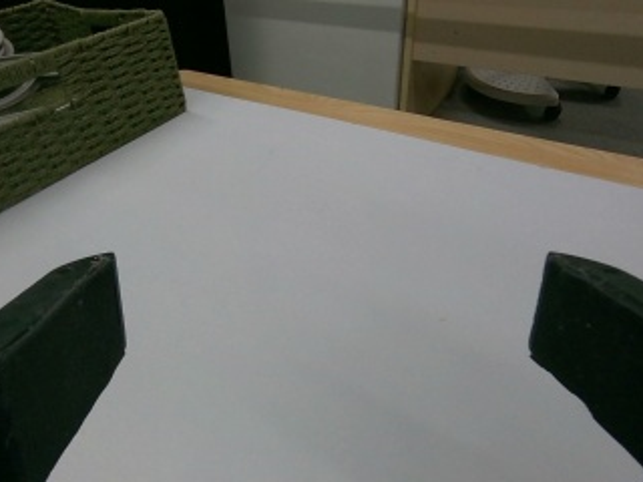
What is the distance between the camera and the basket at <13, 131>? (Unit: cm) Answer in a sentence.
Looking through the camera, the basket at <13, 131> is about 39.0 centimeters away.
Tell which is farther away: the spot at <515, 115> or the spot at <525, 296>. Answer in a sentence.
Of the spot at <515, 115> and the spot at <525, 296>, the one farther from the camera is the spot at <515, 115>.
What's the z-distance of the spot at <525, 113> from the camera? (Unit: cm) Answer in a sentence.
The spot at <525, 113> has a depth from the camera of 178.9 centimeters.
The spot at <342, 103> is how far from the camera? (Unit: cm) Answer in a sentence.
The z-distance from the camera to the spot at <342, 103> is 57.1 centimeters.
If you measured from the camera, how much farther would the spot at <439, 89> be than the spot at <406, 201>? (Unit: cm) Answer in a sentence.
The camera's distance to the spot at <439, 89> is greater than its distance to the spot at <406, 201> by 141.6 centimeters.
How far from the camera would you say the spot at <595, 302> is? (Unit: cm) Answer in a sentence.
The picture puts the spot at <595, 302> at a depth of 8.0 centimeters.
Find the real distance, not the image one, between the spot at <525, 113> and the basket at <13, 131>. (Unit: cm) Answer in a sentence.
The distance separating the spot at <525, 113> and the basket at <13, 131> is roughly 182.2 centimeters.
